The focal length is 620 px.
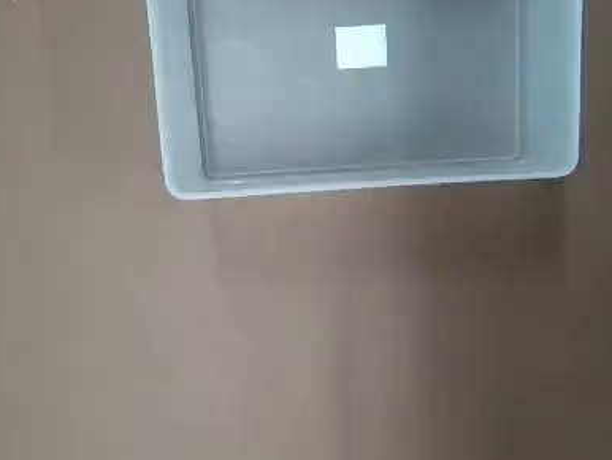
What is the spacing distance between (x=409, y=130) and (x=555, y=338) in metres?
0.246

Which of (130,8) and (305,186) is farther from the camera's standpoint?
(130,8)

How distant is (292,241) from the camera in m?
0.589

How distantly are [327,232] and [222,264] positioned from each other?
0.105 metres

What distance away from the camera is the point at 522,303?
1.928 feet

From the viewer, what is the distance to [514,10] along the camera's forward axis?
569 millimetres

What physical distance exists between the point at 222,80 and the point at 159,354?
26.9 centimetres

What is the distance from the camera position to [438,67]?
57.5 cm

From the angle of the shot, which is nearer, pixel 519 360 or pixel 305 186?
pixel 305 186

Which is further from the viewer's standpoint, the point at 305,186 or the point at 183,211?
the point at 183,211

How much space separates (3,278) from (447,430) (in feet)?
1.521

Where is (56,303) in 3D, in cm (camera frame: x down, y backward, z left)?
(7.3, -60.0, 24.5)

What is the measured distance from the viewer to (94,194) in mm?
590

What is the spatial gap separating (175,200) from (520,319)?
0.351 m

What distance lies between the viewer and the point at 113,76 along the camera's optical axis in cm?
58.1

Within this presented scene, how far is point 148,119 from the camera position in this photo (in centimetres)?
58.4

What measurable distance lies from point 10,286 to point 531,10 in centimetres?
54.7

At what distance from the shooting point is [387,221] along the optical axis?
23.06 inches

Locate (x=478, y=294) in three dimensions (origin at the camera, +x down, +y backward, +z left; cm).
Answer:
(6.2, -58.8, -16.6)

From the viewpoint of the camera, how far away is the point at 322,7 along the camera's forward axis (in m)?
0.573

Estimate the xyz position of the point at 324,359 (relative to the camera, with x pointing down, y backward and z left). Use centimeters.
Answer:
(12.8, -59.7, -1.8)
